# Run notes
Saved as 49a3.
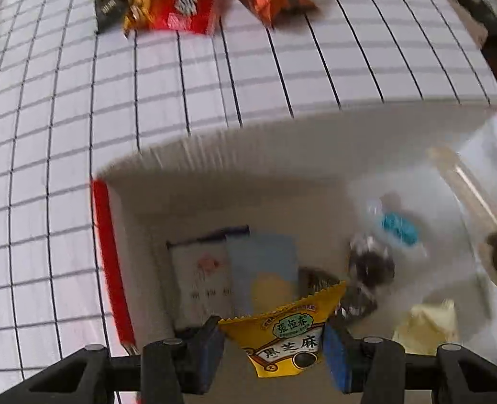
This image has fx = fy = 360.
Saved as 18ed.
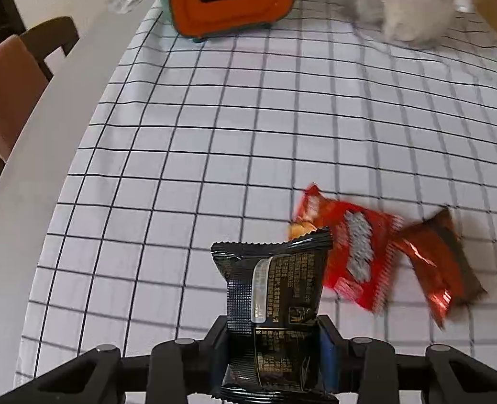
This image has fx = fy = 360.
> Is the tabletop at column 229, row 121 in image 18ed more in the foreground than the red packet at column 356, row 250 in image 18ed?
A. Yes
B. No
B
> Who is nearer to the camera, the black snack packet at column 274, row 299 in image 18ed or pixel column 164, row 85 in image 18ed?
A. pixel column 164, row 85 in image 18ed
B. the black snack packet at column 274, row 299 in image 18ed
B
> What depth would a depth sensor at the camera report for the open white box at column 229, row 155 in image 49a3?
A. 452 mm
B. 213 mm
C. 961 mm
B
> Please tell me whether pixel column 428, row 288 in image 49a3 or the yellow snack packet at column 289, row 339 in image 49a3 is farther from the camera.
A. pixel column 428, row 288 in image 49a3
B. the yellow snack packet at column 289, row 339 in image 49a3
A
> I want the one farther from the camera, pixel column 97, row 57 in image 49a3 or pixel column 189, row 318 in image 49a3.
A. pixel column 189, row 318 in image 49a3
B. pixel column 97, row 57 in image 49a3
B
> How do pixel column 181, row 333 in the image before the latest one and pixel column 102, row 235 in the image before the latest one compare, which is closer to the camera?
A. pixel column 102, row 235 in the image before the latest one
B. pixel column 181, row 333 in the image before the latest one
A
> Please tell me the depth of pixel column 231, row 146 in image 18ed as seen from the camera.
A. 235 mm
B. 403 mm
B
